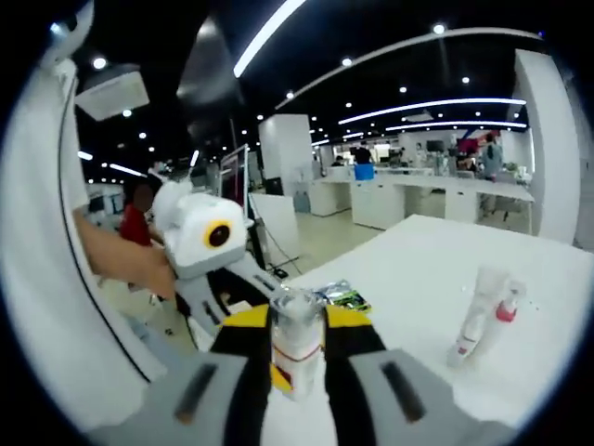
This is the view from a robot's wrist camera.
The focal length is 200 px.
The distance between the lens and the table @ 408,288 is 43.4 centimeters.
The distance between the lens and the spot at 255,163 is 546.5 centimeters.
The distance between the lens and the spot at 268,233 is 209.1 centimeters.
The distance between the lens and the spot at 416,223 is 86.7 centimeters.
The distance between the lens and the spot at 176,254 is 13.3 centimeters.
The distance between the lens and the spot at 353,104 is 431.9 centimeters.
